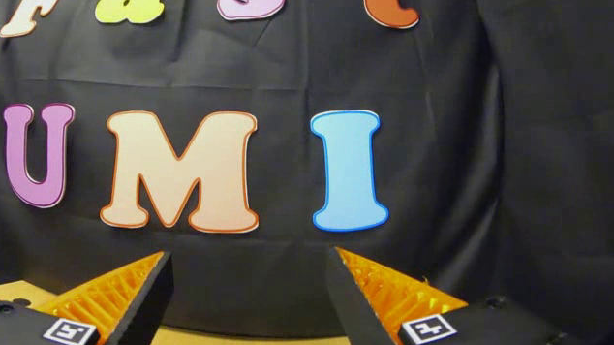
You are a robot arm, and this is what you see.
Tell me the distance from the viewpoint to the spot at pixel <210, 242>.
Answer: around 650mm
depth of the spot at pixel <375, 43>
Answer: around 739mm
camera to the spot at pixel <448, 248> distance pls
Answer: around 765mm
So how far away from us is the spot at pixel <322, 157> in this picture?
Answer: around 699mm
